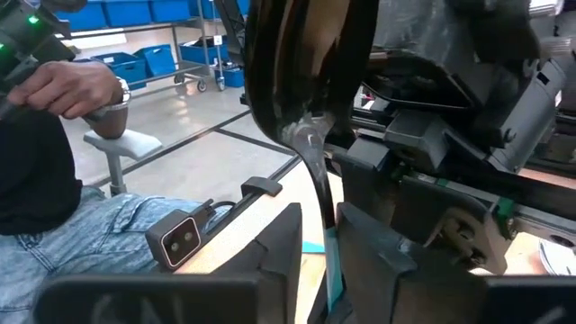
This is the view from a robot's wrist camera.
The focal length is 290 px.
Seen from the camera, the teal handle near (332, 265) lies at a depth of 11.8 centimetres.
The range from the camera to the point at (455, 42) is 8.9 centimetres.
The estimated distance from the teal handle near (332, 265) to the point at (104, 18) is 288.4 centimetres.
